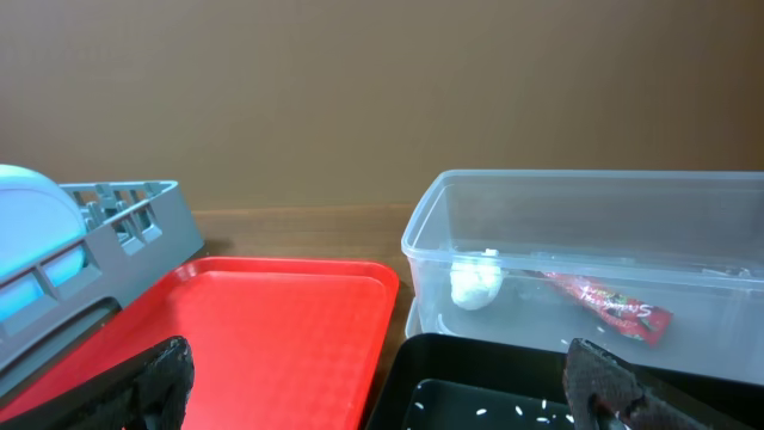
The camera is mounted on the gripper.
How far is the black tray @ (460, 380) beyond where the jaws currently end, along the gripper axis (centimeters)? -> 14.8 cm
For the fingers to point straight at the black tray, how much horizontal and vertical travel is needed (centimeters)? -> Right 6.3 cm / down 17.1 cm
